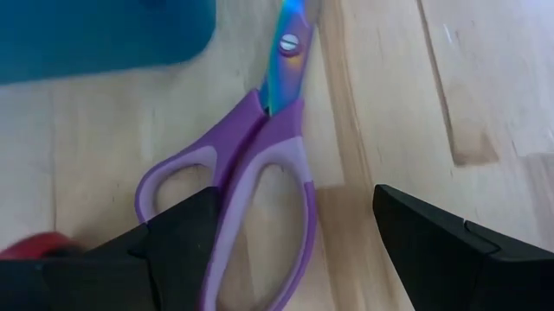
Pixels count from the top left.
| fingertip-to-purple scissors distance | 3.0 cm |
